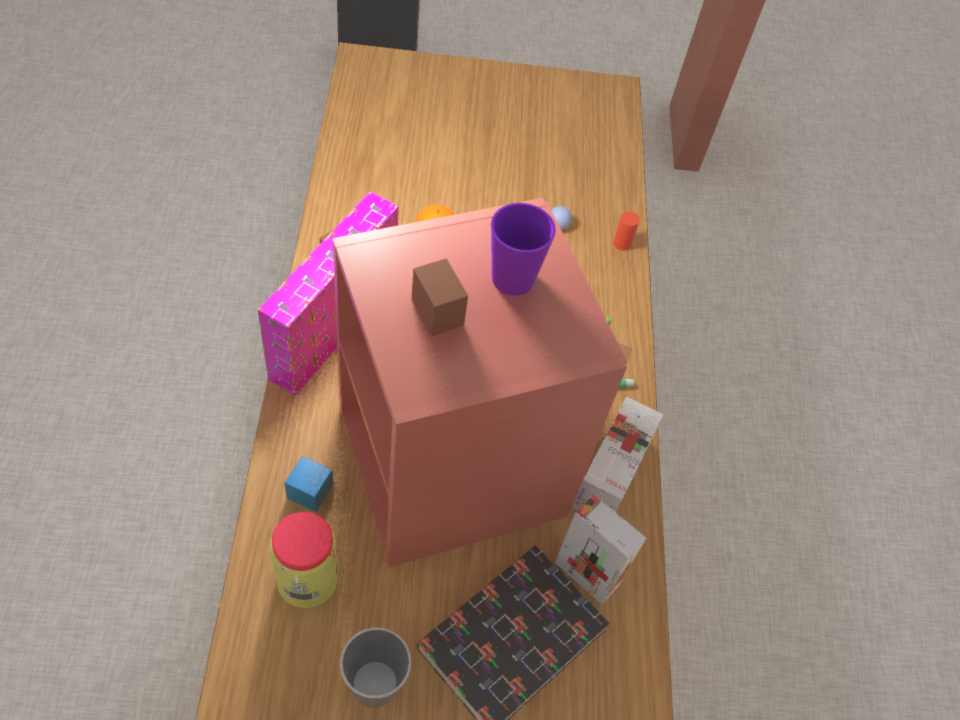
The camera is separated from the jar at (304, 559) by 125 centimeters.
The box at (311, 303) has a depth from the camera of 143 centimeters.
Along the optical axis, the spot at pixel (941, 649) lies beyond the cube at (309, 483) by 72 centimeters.
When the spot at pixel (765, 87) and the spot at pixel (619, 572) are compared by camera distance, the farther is the spot at pixel (765, 87).
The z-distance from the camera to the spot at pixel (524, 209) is 115 centimeters.
